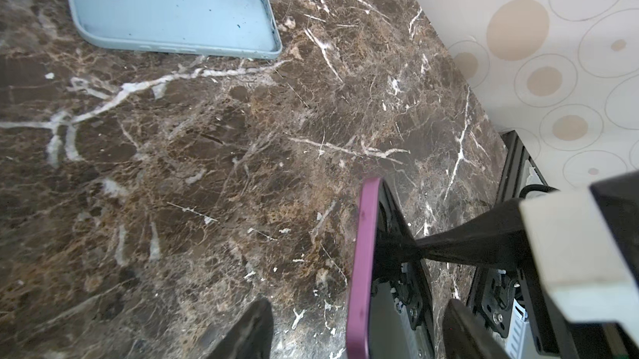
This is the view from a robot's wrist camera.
Move the jaws to point at the light blue case seen at 187,10: how far each way?
144 mm to the left, 100 mm up

Robot, how far forward along the gripper's axis is the light blue case seen at 187,10 from your fingertips?
approximately 197 mm

